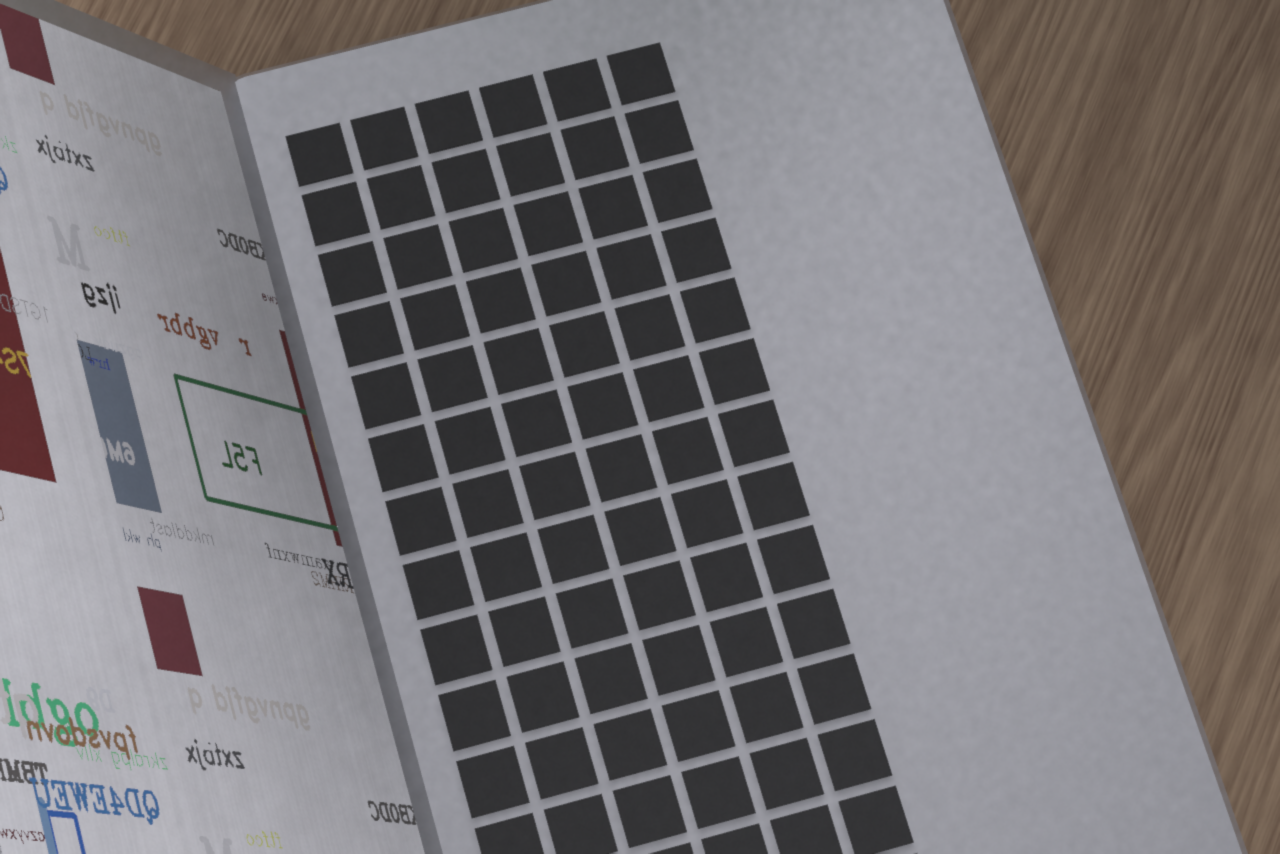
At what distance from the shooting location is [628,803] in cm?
91.3

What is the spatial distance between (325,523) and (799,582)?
0.129m

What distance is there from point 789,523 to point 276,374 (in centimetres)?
14.6

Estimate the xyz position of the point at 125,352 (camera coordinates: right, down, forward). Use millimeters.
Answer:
(-131, -19, 876)

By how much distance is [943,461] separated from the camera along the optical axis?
948mm

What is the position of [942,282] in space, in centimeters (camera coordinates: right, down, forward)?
(8.5, -4.1, 96.6)

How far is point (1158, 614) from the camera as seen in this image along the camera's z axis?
0.934 m

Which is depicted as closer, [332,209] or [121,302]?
[121,302]

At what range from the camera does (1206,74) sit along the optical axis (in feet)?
3.290

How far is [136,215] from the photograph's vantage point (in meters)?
0.908

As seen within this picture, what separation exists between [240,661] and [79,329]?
93 mm

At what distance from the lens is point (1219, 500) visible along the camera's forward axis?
0.958 meters

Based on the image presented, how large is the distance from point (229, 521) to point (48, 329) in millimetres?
72

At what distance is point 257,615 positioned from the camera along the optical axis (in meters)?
0.878

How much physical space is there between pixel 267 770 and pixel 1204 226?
1.053ft

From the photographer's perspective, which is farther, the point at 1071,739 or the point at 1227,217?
the point at 1227,217

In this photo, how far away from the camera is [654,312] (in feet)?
3.153

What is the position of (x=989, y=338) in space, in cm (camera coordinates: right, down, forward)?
(9.8, -2.5, 96.1)

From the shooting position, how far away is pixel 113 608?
82.5 cm

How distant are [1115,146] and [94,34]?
0.294m
